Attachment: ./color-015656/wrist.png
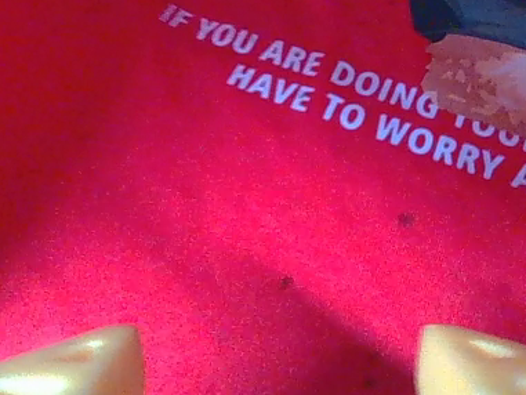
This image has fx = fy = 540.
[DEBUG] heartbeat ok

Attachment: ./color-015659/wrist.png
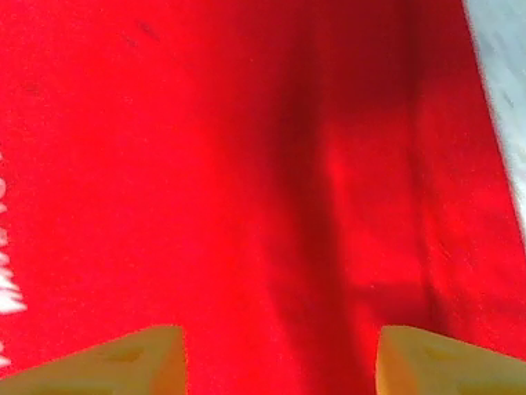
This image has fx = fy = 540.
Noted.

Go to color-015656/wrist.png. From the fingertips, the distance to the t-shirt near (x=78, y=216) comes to 8 cm.
